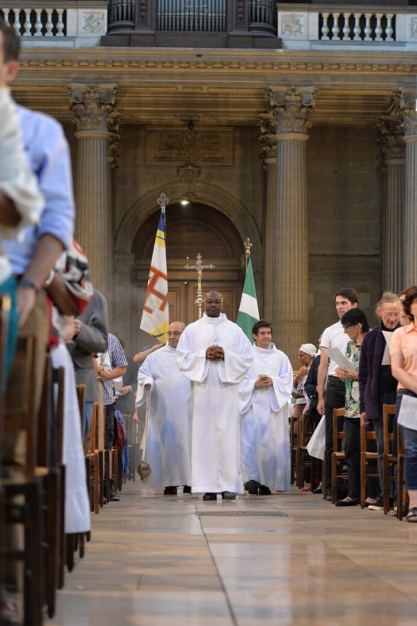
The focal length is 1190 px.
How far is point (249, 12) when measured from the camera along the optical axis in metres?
22.7

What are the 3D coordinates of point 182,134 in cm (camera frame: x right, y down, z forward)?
(-54, -369, 2491)

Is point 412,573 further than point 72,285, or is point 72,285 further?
point 412,573

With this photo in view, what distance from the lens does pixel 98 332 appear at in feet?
21.8

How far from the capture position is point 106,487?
439 inches

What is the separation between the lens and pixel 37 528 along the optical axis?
3276 millimetres

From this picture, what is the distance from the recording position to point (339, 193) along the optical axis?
2472cm

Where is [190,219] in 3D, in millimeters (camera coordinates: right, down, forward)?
(-388, -1983, 25308)

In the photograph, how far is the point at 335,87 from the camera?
21.9m

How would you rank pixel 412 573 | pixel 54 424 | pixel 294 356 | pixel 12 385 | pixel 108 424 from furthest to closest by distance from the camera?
pixel 294 356 → pixel 108 424 → pixel 412 573 → pixel 54 424 → pixel 12 385

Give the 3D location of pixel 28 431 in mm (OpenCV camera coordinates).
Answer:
(-480, 317, 3185)

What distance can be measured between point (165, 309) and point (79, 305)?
1378 centimetres

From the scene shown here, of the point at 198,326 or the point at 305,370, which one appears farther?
the point at 305,370

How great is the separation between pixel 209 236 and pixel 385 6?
607 centimetres

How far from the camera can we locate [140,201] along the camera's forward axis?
2476 centimetres

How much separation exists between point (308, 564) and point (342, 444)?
21.5ft

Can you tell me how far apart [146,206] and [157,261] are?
6279 millimetres

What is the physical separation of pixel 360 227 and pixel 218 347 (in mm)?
13637

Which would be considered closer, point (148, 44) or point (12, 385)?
point (12, 385)

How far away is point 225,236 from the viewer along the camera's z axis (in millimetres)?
25322

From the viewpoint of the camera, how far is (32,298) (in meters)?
3.41

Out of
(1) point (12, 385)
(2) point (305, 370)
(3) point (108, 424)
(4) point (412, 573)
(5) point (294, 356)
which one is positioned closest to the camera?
(1) point (12, 385)

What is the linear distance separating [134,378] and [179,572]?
1853 centimetres
